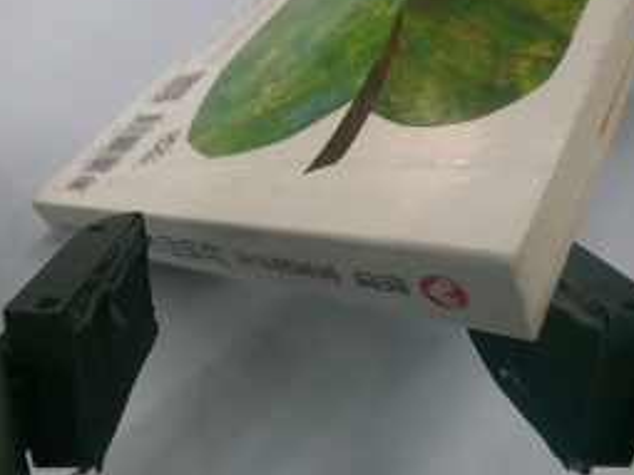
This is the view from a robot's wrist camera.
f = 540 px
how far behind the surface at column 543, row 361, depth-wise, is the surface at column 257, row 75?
About 4.8 centimetres further away.

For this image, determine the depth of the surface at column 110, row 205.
I'd say 11.3 centimetres.

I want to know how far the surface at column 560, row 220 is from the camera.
7.3 centimetres, roughly.

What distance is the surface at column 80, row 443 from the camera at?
Its depth is about 6.9 centimetres.

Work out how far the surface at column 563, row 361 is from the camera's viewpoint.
The camera is 7.6 centimetres from the surface at column 563, row 361.

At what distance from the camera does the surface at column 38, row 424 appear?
6.8 centimetres, roughly.

